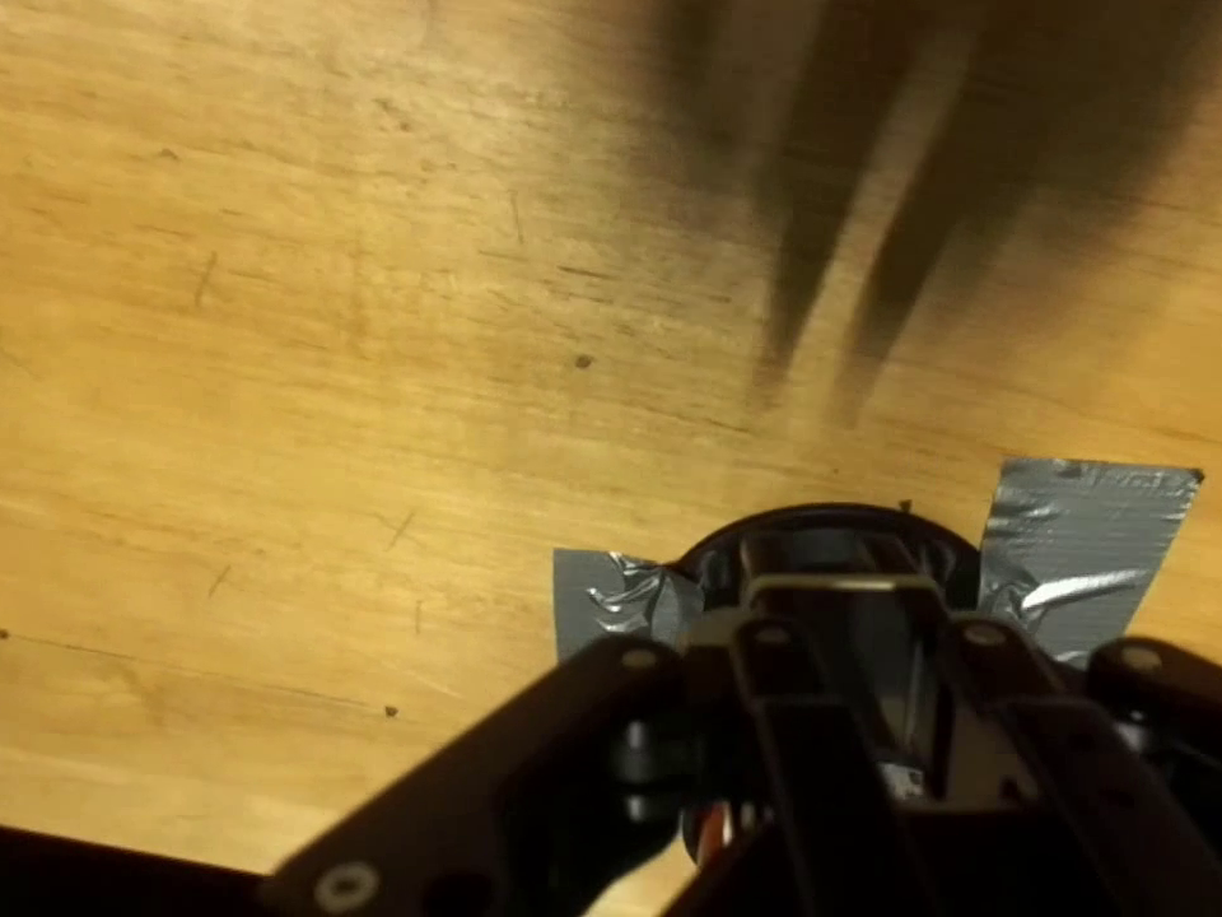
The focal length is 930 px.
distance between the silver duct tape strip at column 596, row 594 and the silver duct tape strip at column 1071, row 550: 13.5 centimeters
